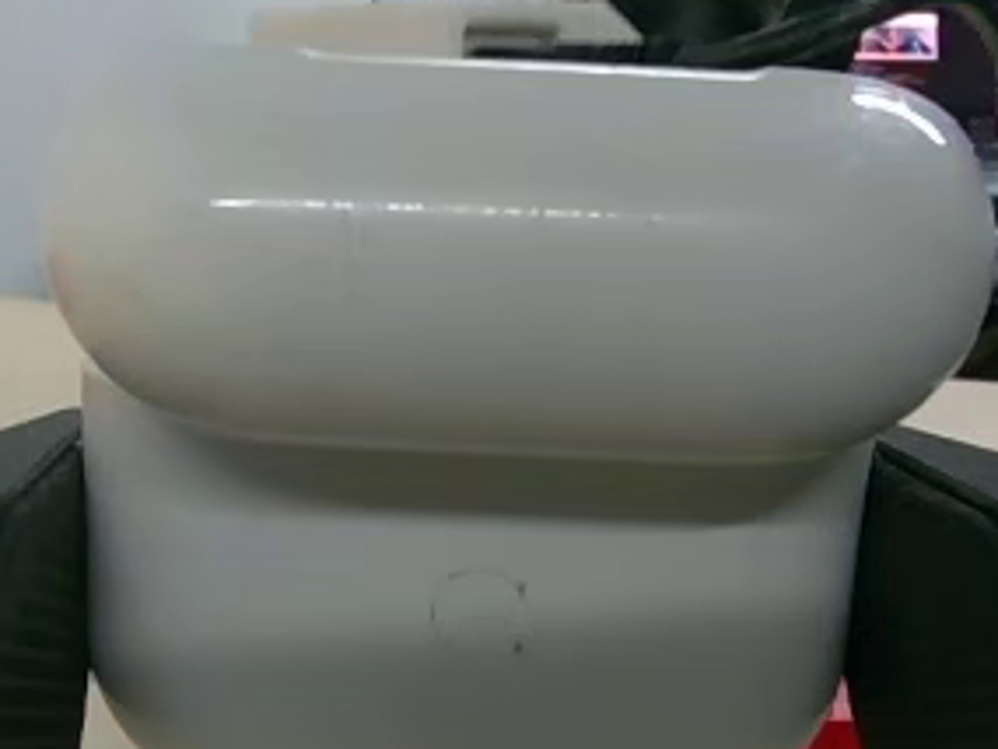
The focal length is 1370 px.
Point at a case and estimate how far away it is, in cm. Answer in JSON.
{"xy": [506, 439], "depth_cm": 7.8}
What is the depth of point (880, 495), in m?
0.087
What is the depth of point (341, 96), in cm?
7.8
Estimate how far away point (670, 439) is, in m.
0.077
